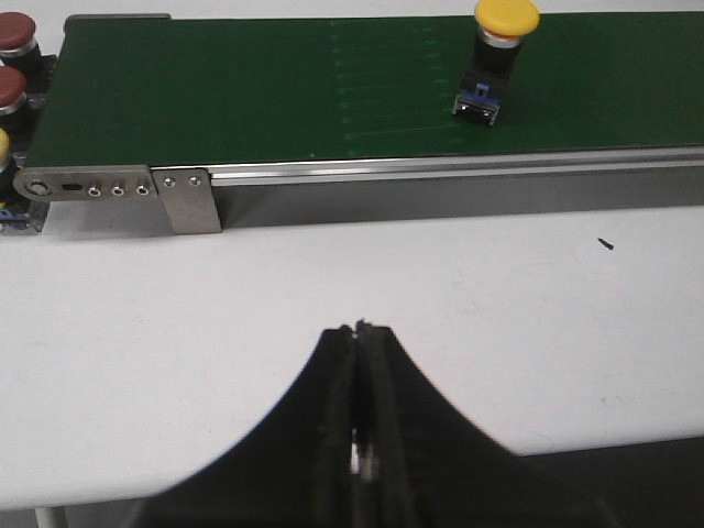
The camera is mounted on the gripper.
### Compute the depth of the spot at pixel (x=393, y=46) in camera coordinates.
[A] 141.1 centimetres
[B] 76.1 centimetres
[C] 22.1 centimetres
[D] 41.0 centimetres
D

### Would you say the spot at pixel (x=684, y=213) is behind the spot at pixel (x=66, y=129), depth-wise, from the camera's view?
[A] Yes
[B] No
A

### what depth is the spot at pixel (x=659, y=198) at
[A] 23.6 centimetres
[B] 78.5 centimetres
[C] 43.0 centimetres
C

### If I'm looking through this camera, how far away is the spot at pixel (x=517, y=271)?
[A] 38.6 centimetres
[B] 19.8 centimetres
[C] 10.2 centimetres
A

